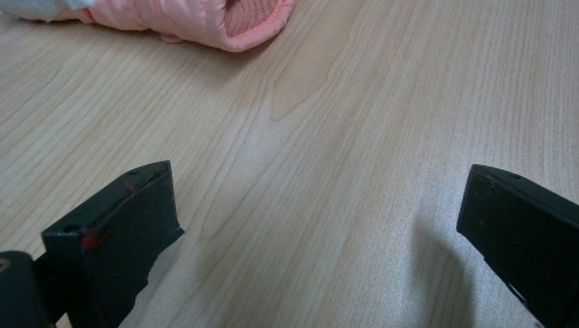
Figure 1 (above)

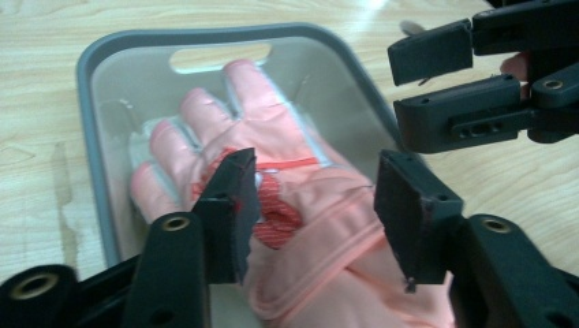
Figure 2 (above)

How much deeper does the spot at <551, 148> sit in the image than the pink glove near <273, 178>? 10 in.
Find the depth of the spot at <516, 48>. 5 in.
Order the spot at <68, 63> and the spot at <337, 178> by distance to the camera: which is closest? The spot at <337, 178>.
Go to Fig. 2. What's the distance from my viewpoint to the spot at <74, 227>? 8 in.
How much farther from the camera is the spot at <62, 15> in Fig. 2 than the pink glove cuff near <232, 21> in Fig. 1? 6 in.
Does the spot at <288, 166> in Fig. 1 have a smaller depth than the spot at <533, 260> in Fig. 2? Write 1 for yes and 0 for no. 0
